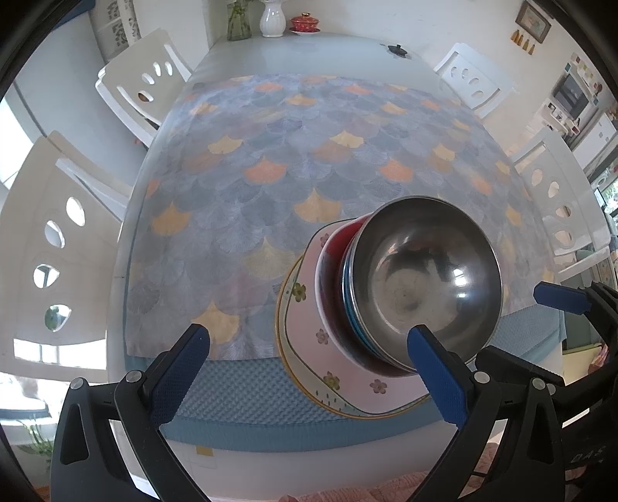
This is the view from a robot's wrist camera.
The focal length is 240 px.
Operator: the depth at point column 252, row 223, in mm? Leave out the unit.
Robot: 263
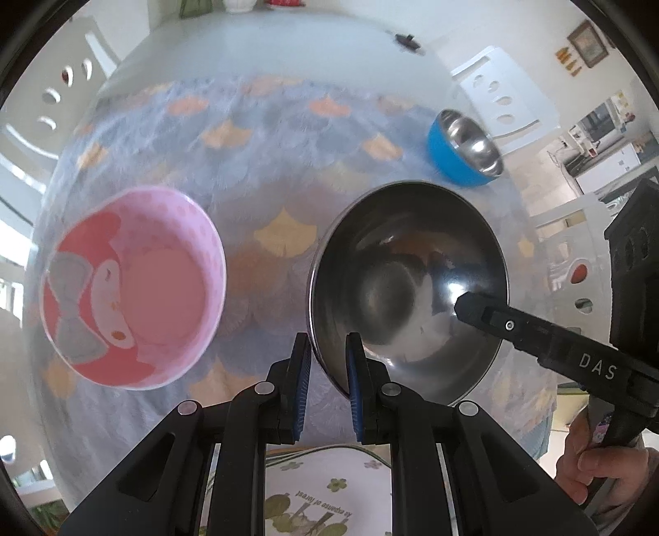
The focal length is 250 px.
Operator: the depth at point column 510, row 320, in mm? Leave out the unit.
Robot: 99
